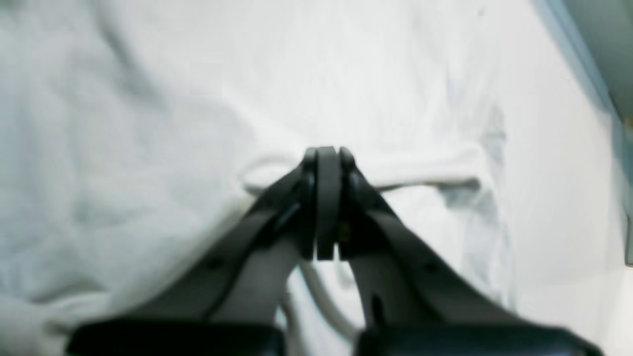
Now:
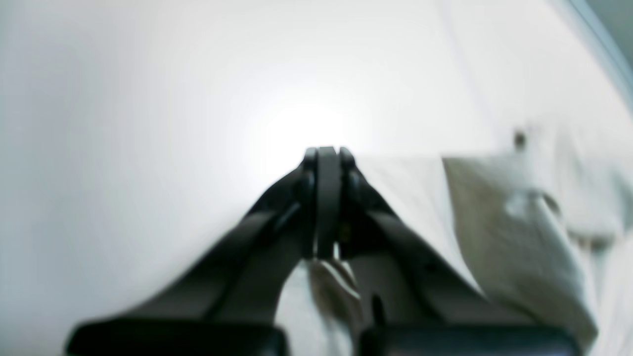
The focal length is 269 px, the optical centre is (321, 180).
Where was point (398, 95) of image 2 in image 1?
[320, 17]
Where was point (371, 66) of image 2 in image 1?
out of view
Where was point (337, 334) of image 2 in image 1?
hidden
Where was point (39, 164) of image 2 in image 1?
out of view
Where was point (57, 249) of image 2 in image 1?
out of view
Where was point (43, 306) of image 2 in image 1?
out of view
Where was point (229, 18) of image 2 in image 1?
out of view
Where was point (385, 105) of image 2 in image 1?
[304, 29]
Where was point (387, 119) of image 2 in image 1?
[307, 47]
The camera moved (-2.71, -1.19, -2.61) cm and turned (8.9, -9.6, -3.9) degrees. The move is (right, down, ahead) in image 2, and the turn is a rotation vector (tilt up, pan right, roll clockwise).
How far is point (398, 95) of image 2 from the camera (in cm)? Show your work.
Match in image 1: (320, 17)
Lens distortion: small
With the camera's turn undone = (320, 17) rotated by (-8.9, 9.6, 3.9) degrees = (373, 69)
Shift in y = 69 - 95 = -26 px
Pixels from centre = 69 - 180 = -111 px
Depth = (focal length * move down - pixels from centre * move ahead) / shift = (269 * (-1.19) - (-111) * (-2.61)) / (-26) = (-320.11 - 289.71) / (-26) = -609.82 / (-26) = 23.5 cm
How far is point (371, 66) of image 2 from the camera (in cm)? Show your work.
Match in image 1: out of view, so can't triangulate
Depth ~ 23.5 cm
